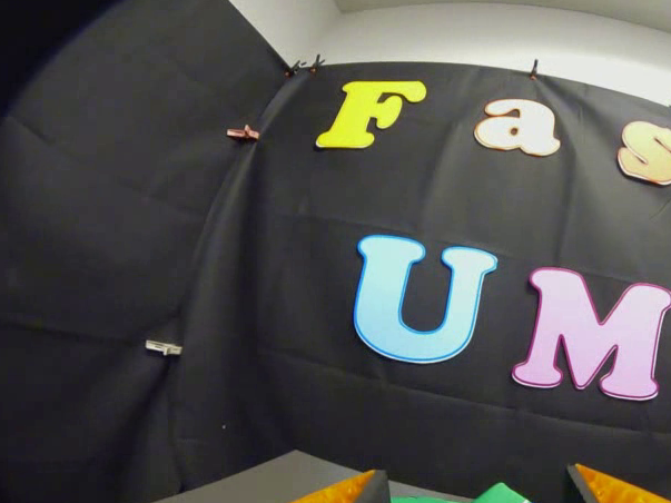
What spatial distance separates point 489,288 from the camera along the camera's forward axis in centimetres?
76.5

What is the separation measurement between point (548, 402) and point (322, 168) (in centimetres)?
93.1

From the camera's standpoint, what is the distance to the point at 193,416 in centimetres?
90.4

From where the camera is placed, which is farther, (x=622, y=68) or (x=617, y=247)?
(x=622, y=68)

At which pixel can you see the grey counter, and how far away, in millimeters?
(248, 499), 341 millimeters

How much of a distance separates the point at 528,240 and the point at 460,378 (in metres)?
0.413

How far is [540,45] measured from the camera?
3.213 feet

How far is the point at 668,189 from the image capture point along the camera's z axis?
25.67 inches

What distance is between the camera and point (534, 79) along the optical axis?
0.918 meters

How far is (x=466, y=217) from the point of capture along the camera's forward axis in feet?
2.747

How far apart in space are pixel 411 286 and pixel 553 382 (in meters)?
0.426

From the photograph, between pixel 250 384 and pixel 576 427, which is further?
pixel 250 384

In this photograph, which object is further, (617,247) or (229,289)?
(229,289)

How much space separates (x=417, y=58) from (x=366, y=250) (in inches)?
33.72

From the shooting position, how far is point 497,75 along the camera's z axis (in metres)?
0.967

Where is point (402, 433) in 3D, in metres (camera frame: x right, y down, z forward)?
(0.129, 0.490, 0.741)

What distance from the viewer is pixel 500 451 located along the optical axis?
0.636 m

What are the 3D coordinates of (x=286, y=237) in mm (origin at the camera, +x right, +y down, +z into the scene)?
(-140, -47, 1002)
